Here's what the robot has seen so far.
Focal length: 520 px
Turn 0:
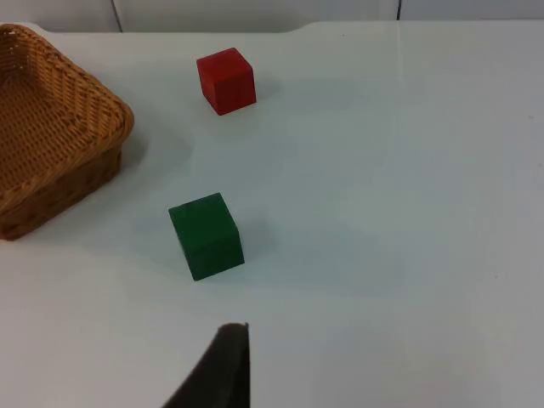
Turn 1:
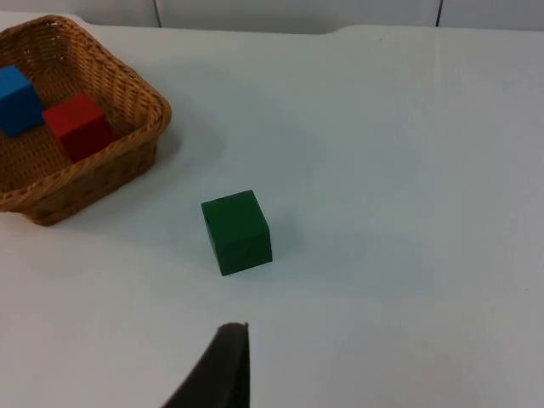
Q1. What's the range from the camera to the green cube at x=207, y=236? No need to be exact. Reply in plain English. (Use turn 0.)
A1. The distance from the camera to the green cube at x=207, y=236 comes out to 431 millimetres.

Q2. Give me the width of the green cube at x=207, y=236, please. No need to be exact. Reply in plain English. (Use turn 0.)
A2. Width-wise, the green cube at x=207, y=236 comes in at 48 millimetres.

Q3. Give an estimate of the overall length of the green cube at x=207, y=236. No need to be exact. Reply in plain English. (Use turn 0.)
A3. The estimated length of the green cube at x=207, y=236 is 68 millimetres.

